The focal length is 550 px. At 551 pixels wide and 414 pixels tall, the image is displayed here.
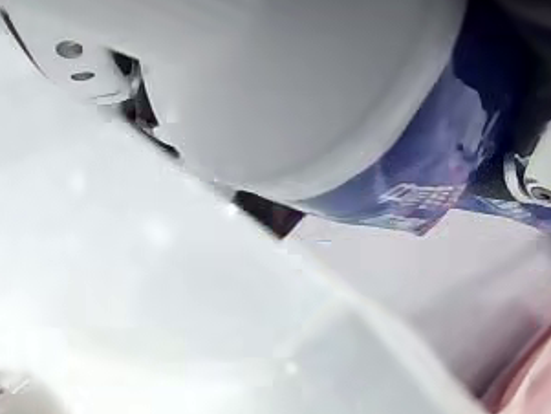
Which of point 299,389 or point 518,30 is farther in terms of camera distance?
point 299,389

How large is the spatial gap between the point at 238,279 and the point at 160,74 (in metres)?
0.329

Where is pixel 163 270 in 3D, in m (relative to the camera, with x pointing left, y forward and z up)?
(0.072, 0.369, -0.040)

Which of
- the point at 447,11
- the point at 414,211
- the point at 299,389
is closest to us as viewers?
the point at 447,11

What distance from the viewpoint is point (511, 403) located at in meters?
0.702

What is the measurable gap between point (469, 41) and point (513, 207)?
0.180 ft

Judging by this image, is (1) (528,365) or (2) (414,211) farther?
(1) (528,365)

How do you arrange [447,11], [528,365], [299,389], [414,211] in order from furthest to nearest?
[528,365]
[299,389]
[414,211]
[447,11]

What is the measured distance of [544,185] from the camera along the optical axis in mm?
96

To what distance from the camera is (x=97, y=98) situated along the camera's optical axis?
0.121 meters

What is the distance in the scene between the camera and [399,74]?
0.071 metres

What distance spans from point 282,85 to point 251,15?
0.034ft

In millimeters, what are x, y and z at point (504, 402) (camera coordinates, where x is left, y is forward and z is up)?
(-288, 706, -243)

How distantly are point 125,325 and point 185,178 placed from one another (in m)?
0.096

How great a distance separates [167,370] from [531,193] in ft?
1.011

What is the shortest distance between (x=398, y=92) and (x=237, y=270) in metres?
0.333

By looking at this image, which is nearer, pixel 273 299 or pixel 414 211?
pixel 414 211

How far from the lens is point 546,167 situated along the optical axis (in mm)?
91

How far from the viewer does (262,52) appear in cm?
7.5

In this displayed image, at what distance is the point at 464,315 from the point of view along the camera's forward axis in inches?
25.09

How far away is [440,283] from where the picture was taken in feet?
1.991

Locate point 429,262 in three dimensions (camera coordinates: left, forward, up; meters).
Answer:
(-0.165, 0.592, -0.060)

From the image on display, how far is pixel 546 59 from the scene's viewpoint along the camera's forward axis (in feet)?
0.216
